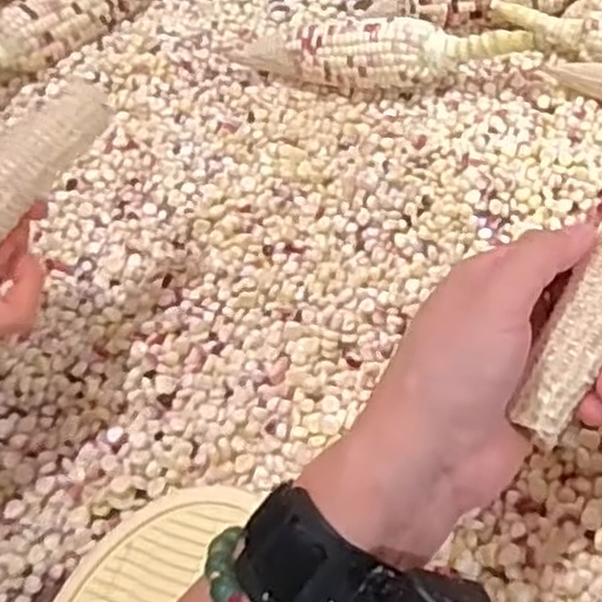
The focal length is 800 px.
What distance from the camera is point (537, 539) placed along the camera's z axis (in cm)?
40.1

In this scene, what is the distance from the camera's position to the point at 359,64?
561 mm

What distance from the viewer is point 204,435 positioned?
19.02 inches

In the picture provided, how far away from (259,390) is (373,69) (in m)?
0.240

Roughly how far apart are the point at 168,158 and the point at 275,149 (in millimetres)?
85

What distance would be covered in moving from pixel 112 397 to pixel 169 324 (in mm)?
52

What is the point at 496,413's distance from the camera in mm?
294

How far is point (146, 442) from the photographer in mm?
494

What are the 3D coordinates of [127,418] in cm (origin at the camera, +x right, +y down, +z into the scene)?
(-9.3, 6.3, 50.2)

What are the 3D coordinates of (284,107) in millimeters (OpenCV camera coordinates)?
(-11, -147, 600)

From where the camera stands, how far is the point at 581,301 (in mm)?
305

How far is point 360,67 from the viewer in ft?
1.843

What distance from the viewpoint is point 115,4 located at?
2.350 feet

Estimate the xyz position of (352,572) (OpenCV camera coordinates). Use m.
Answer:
(0.021, 0.092, 0.294)

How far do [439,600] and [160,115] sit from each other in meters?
0.472

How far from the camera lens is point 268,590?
0.964 feet
